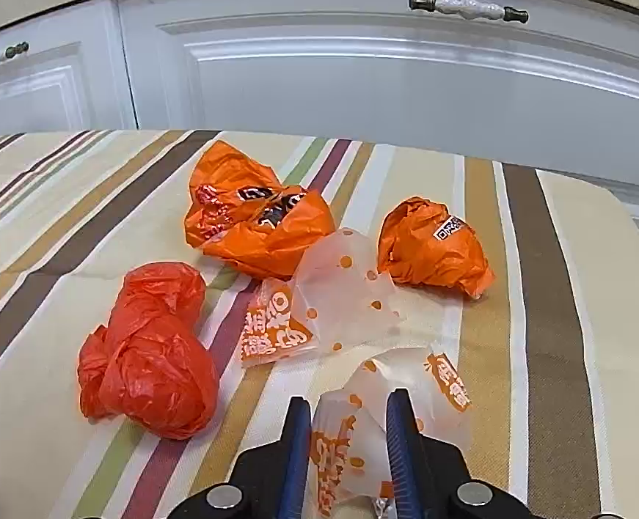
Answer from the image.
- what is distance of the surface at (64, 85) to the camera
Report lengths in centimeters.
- 49.0 centimeters
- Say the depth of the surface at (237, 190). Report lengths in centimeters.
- 22.7 centimeters
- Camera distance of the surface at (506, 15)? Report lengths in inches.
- 14.5 inches
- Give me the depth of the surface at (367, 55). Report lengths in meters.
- 0.445 meters
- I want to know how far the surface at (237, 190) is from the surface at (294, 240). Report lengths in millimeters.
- 42 millimeters
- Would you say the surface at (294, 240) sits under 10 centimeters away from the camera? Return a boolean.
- False
